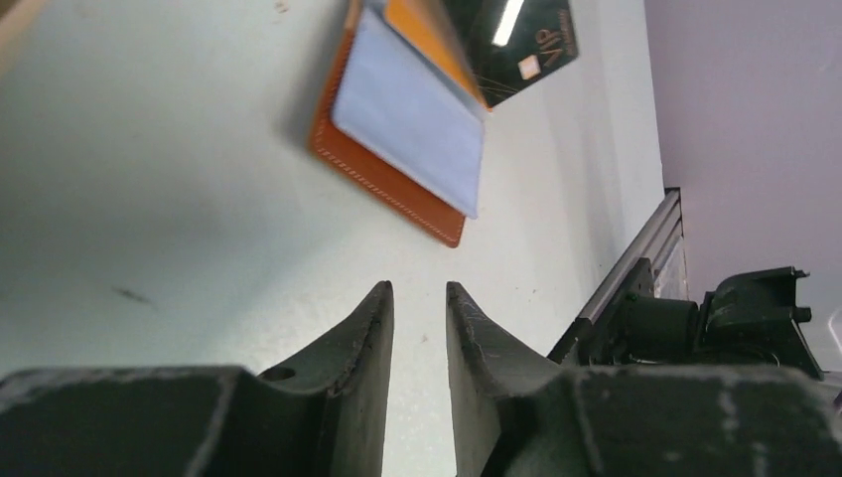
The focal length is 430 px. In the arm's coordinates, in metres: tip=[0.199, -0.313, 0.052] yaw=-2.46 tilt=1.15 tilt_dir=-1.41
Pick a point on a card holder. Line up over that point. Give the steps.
Card holder: at (341, 151)
Spot straight below the gripper: (336, 284)
Error right in the image ≈ -0.008 m
Error up in the image ≈ 0.053 m
Image right, in the arm's axes = (cos(yaw), sin(yaw)) = (cos(-2.46), sin(-2.46)) = (-0.777, -0.630)
Image up, in the arm's axes = (-sin(yaw), cos(yaw)) = (0.630, -0.777)
Move = error right × image right + error up × image up = -0.008 × (-0.777, -0.630) + 0.053 × (0.630, -0.777) = (0.040, -0.036) m
Target = tip + move = (0.199, -0.313) + (0.040, -0.036) = (0.239, -0.349) m
Length of the move = √(0.040² + (-0.036)²) = 0.054 m
Lined up already (within 0.02 m)? 0.054 ≥ 0.02, so no
